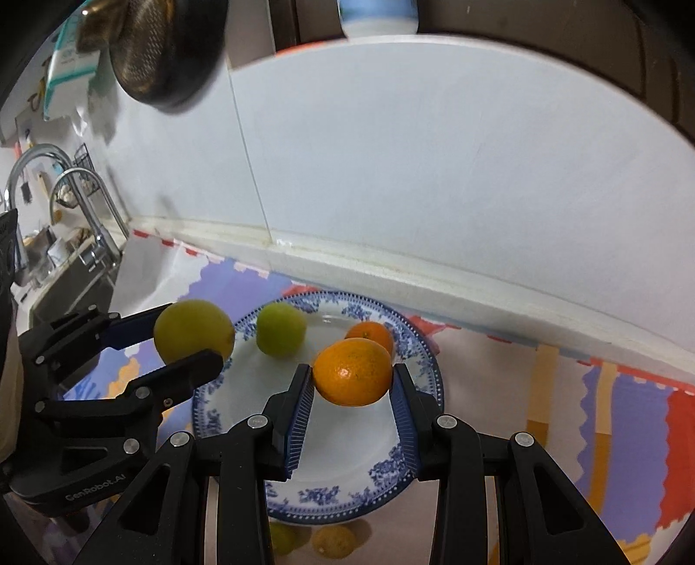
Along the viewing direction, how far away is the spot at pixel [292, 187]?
9.3 inches.
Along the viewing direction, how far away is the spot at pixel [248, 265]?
13.0 inches.
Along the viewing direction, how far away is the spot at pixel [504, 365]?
8.3 inches.
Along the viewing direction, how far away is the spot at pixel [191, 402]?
8.4 inches.
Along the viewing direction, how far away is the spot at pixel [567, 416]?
6.6 inches.
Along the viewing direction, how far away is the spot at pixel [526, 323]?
8.1 inches.
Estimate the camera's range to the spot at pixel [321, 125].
7.0 inches.
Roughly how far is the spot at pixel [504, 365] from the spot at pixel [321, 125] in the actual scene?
10.1 inches.
